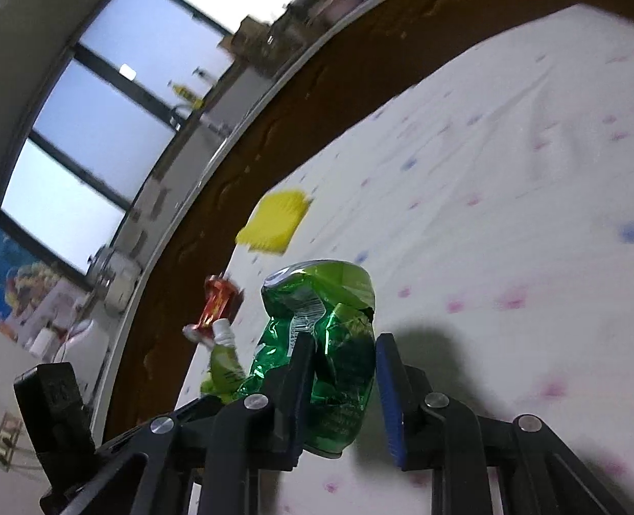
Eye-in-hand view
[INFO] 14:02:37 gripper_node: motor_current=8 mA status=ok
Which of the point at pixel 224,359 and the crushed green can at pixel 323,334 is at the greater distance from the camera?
point at pixel 224,359

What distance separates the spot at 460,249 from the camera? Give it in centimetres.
18

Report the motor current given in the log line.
8 mA

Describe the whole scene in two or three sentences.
A tilted view shows a black gripper reaching toward several objects on a surface covered with a white, spotted cloth, including a crushed green can, a yellow sponge-like item, a red shiny object and a green bottle with a white cap. Behind it are a counter with assorted household items and a row of bright windows with dark frames.

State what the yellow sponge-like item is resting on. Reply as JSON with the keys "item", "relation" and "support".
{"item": "yellow sponge-like item", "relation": "on", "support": "white cloth with pink and blue spots"}

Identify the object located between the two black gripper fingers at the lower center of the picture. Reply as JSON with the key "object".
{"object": "crushed green can"}

